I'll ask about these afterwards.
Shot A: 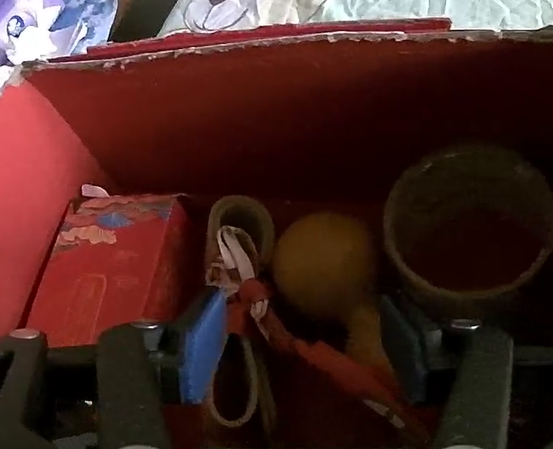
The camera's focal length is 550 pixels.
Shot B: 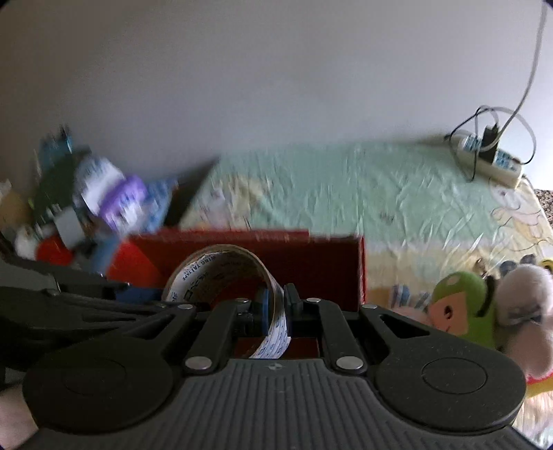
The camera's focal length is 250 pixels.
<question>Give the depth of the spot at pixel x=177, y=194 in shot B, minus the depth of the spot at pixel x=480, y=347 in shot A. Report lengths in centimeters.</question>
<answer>60.3 centimeters</answer>
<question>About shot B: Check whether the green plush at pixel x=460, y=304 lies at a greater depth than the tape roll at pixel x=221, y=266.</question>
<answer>Yep</answer>
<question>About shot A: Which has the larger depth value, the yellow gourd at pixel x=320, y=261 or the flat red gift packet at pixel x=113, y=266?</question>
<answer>The flat red gift packet</answer>
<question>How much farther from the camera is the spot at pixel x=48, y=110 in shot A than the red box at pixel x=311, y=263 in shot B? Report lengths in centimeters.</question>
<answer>5.6 centimeters</answer>
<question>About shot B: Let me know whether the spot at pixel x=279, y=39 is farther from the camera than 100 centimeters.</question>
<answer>Nope</answer>
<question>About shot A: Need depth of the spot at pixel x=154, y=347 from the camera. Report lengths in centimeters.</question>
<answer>9.9 centimeters</answer>
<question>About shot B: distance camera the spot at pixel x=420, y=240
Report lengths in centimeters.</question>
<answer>33.9 centimeters</answer>
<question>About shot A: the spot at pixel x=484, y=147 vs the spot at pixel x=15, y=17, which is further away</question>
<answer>The spot at pixel x=15, y=17</answer>
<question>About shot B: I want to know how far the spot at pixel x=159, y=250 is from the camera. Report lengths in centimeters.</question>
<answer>30.2 centimeters</answer>
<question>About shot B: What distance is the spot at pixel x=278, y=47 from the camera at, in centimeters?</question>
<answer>44.3 centimeters</answer>
